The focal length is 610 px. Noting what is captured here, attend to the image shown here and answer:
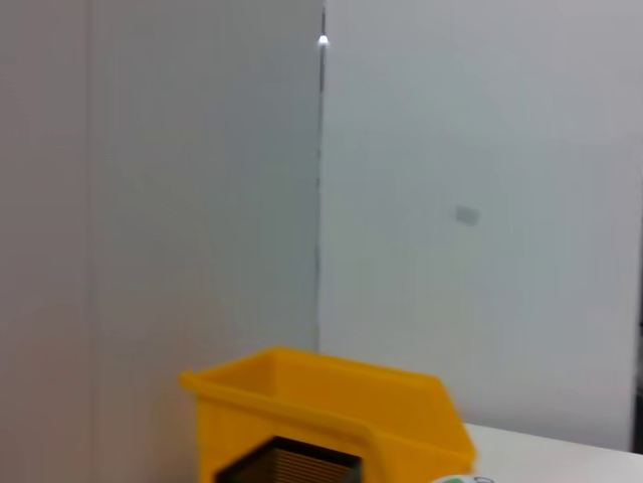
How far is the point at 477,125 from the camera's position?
2.494ft

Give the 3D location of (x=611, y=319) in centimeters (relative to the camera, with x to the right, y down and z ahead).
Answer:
(35.1, 9.0, 73.4)

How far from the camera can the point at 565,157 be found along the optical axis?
73.5cm

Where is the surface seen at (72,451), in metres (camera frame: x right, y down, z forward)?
(-0.186, 0.159, 0.474)

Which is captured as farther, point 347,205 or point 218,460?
point 347,205

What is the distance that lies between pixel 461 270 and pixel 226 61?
0.387m

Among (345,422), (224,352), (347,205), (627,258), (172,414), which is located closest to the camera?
(345,422)

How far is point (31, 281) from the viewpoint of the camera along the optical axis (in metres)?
0.431

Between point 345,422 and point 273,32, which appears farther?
point 273,32

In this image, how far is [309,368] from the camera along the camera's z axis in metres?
0.609

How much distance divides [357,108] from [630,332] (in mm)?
431

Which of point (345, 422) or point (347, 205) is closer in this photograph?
point (345, 422)

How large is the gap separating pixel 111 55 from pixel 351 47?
0.394 metres

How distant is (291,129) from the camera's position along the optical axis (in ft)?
2.446

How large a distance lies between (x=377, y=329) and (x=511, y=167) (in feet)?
0.887

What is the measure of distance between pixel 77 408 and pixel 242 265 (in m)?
0.241

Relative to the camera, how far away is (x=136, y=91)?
1.665ft

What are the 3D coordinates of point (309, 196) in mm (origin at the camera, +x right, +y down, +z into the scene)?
(-7, -62, 801)

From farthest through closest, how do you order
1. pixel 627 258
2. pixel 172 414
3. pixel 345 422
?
pixel 627 258
pixel 172 414
pixel 345 422

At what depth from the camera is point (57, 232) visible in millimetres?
447

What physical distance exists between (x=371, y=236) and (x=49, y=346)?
1.507ft

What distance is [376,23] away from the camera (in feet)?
2.581

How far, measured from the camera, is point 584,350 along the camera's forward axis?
0.746 metres
